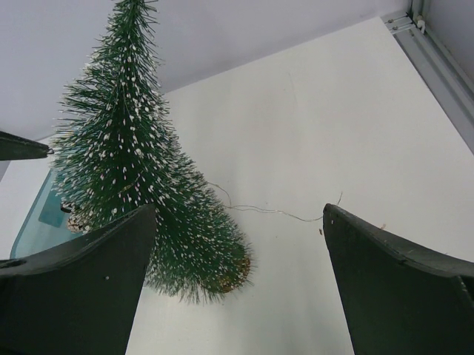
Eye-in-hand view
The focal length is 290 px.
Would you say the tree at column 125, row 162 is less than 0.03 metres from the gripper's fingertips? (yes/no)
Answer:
no
